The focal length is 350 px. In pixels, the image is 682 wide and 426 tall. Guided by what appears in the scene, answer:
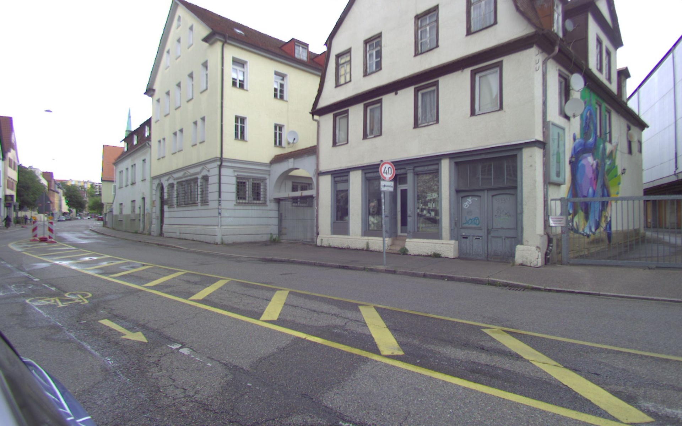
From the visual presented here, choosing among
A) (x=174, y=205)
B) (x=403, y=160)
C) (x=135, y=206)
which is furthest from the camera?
(x=135, y=206)

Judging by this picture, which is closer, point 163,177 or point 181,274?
point 181,274

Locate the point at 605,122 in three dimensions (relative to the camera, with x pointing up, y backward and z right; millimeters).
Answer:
(3837, -15628, 11887)

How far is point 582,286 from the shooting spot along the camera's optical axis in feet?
25.8

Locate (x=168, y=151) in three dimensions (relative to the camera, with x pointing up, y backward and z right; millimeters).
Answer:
(4064, -24446, -11496)

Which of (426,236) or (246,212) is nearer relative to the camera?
(426,236)

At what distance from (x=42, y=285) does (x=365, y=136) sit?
11925mm

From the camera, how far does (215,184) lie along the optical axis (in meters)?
19.0

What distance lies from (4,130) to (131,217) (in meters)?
30.3

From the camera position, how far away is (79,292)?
7.02 m

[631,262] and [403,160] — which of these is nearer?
[631,262]

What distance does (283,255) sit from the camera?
46.7 feet

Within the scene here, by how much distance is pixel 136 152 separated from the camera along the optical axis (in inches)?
1212

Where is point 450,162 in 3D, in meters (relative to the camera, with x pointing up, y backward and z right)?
(1.70, -12.50, 4.05)

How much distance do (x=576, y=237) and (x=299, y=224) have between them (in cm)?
1474

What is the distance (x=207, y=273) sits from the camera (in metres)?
9.58

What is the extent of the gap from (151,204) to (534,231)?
26970 mm

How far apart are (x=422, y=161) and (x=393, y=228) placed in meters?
2.95

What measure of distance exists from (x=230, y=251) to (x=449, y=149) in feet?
34.2

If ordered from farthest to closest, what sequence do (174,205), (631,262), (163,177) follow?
(163,177)
(174,205)
(631,262)

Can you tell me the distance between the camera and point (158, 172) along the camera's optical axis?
26.1 m

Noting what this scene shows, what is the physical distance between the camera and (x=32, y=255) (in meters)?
14.3

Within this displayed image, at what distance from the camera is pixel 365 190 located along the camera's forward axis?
15.6 metres
